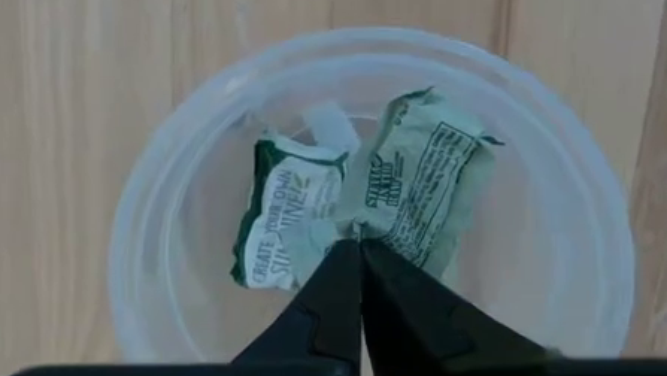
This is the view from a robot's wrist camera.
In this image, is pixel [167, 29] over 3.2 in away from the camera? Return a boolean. True
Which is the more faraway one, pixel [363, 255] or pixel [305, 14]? pixel [305, 14]
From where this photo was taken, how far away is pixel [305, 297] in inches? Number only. 3.0
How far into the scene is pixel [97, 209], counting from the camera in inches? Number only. 5.9
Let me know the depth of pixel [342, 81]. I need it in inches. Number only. 5.7
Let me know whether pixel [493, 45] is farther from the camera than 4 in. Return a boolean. True
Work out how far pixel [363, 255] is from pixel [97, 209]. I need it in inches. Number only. 3.8
